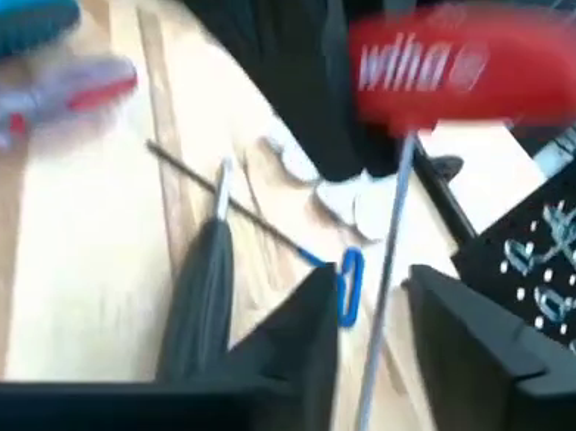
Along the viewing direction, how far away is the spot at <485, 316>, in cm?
Approx. 7.6 cm.

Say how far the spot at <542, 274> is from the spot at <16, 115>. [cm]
Approx. 34.9 cm.

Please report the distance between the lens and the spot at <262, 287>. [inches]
Approx. 11.2 in.

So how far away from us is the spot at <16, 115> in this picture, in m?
Approx. 0.235 m.

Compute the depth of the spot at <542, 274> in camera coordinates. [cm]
Approx. 34.3 cm.

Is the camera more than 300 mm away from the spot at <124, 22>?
Yes.

